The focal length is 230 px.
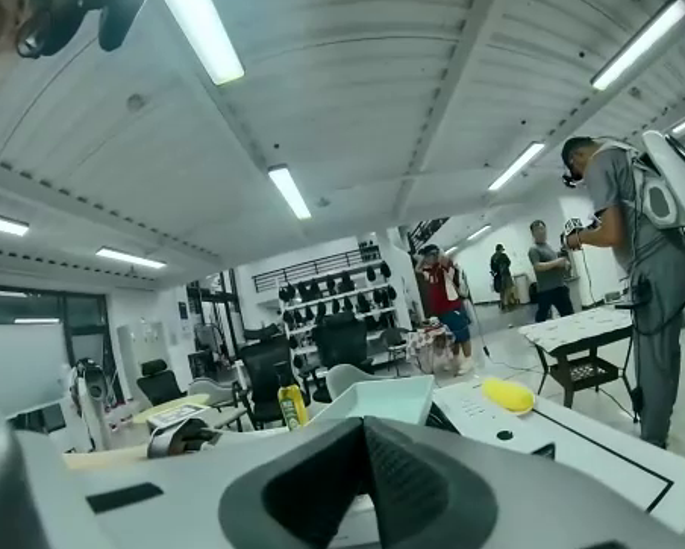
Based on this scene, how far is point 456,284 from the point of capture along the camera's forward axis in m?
2.415

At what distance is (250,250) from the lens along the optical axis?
4.090 meters

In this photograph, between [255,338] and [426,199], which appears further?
[426,199]

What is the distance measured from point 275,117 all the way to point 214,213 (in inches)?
63.27

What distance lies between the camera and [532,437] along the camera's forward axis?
0.564ft

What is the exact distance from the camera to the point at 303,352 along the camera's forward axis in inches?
128.72

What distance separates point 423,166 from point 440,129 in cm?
63.0

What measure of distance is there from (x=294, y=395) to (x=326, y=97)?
213.2 cm

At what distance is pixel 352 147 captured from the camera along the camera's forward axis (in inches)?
93.93

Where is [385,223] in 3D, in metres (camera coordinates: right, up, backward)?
(0.766, 0.926, -4.095)

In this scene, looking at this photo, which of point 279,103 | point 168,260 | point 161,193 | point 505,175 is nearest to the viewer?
point 279,103

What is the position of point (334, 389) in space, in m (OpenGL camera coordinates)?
(-0.049, -0.571, -1.063)

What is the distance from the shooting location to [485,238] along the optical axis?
14.373 ft

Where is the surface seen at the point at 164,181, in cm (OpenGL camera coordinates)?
(-180.2, 98.6, -201.0)

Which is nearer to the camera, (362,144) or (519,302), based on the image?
(362,144)

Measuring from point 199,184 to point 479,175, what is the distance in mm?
3766

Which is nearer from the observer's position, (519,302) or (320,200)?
(320,200)

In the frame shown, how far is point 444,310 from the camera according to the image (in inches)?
92.61

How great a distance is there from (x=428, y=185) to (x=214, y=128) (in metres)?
2.845

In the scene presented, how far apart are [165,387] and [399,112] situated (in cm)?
366.3

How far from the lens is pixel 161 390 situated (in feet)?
6.372

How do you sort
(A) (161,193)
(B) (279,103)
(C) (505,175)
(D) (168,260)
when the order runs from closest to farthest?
1. (B) (279,103)
2. (A) (161,193)
3. (C) (505,175)
4. (D) (168,260)

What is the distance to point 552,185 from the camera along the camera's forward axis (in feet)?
9.762
